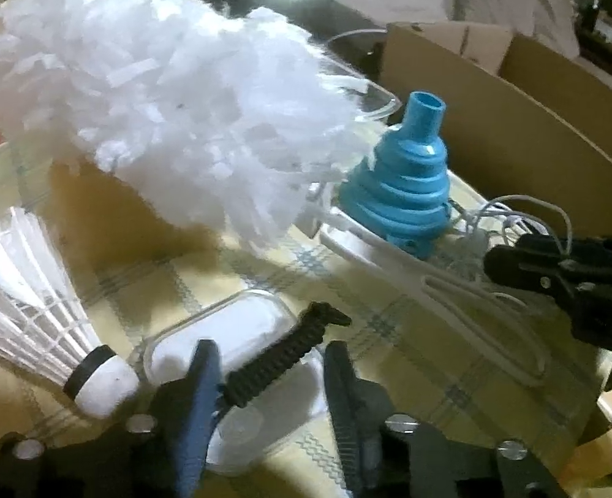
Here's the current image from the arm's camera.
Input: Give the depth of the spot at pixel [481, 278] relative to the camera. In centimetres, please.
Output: 18.2
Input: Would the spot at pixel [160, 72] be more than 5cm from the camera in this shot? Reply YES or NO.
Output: YES.
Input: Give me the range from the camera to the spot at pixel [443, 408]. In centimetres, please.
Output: 13.9
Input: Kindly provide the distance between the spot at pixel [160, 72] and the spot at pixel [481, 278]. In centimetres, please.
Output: 17.2
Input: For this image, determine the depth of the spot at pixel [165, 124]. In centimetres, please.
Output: 9.4
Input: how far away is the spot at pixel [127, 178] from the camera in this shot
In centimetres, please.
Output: 9.9
